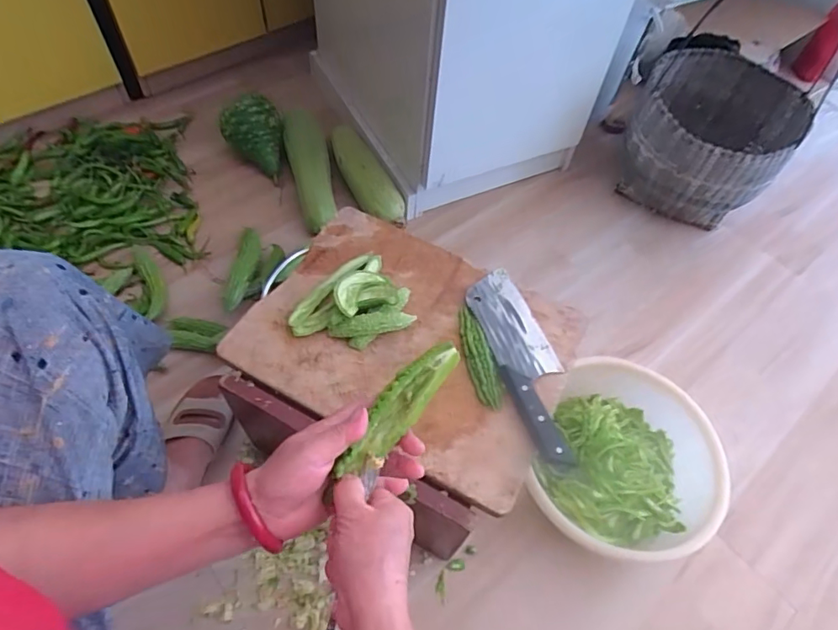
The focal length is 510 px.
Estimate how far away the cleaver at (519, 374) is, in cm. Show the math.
Endpoints: (484, 277), (574, 463)
True span: about 26.0 cm
Apparent span = sqrt((574 - 484)^2 + (463 - 277)^2) = 207 px
Depth = focal length * true span / apparent span = 510 * 26.0 / 207 = 64.1 cm
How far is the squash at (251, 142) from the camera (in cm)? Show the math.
Endpoints: (264, 95), (264, 175)
True span: about 16.9 cm
Apparent span = 175 - 95 = 80 px
Depth = focal length * true span / apparent span = 510 * 16.9 / 80 = 107.7 cm
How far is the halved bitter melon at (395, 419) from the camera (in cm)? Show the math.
Endpoints: (453, 343), (336, 479)
True span: about 14.6 cm
Apparent span = sqrt((453 - 336)^2 + (479 - 343)^2) = 179 px
Depth = focal length * true span / apparent span = 510 * 14.6 / 179 = 41.6 cm
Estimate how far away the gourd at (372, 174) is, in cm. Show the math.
Endpoints: (336, 126), (398, 224)
True span: about 24.4 cm
Apparent span = sqrt((398 - 336)^2 + (224 - 126)^2) = 116 px
Depth = focal length * true span / apparent span = 510 * 24.4 / 116 = 107.3 cm
